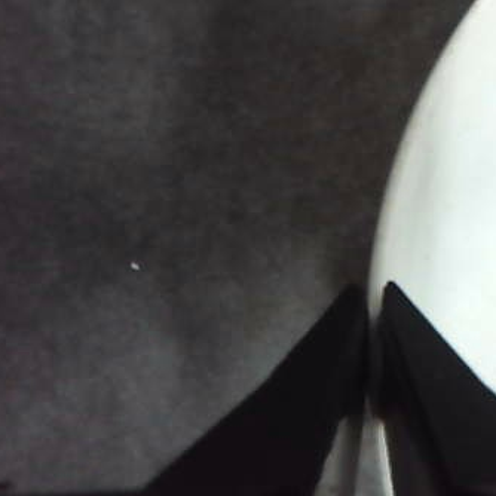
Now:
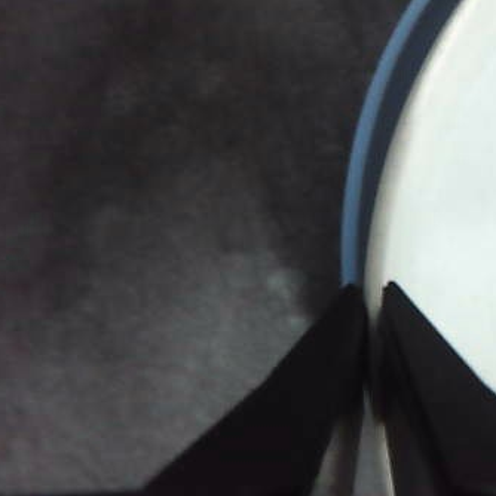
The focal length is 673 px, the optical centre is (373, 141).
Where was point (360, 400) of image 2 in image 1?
on the gripper
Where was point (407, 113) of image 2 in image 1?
moved
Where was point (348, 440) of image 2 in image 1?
on the gripper
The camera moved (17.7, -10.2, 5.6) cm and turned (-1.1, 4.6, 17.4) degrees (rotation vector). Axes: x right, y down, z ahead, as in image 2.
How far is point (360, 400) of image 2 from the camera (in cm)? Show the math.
In image 1: it moves with the camera, so can't triangulate
Depth: about 10.9 cm
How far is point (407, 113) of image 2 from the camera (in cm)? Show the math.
In image 1: it moved, so can't triangulate
Depth: about 12.2 cm
